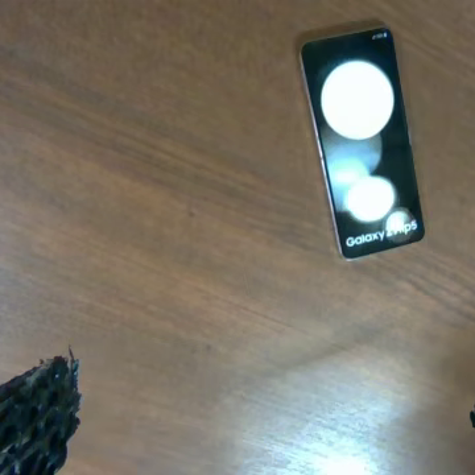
> Which way should you move, and how far in each direction, so you point directly at the phone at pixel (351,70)? [m] Reply in plain English.
Shift 0.049 metres right and 0.044 metres up.
> How far forward of the tool tip is the phone, along the tool axis? [m] Reply in plain English.
Roughly 0.268 metres.
